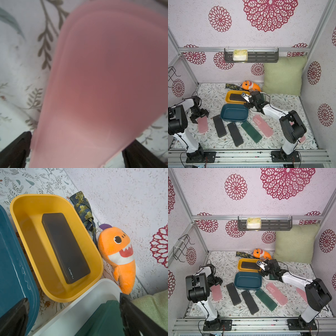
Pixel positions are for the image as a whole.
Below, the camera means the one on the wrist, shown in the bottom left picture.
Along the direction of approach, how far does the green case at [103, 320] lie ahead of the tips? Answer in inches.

2.2

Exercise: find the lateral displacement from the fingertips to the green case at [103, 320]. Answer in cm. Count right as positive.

6.2

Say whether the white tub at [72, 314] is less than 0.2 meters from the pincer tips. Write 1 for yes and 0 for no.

1

